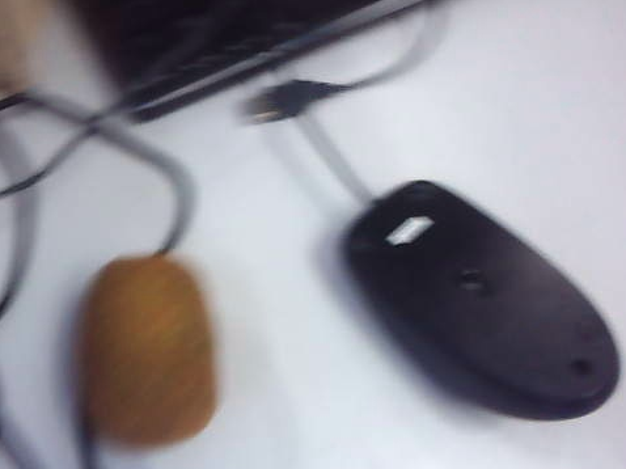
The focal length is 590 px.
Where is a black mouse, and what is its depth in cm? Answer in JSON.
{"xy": [485, 313], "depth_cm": 21.4}
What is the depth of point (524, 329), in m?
0.209
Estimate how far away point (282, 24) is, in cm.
27.4
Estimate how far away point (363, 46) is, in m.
0.301
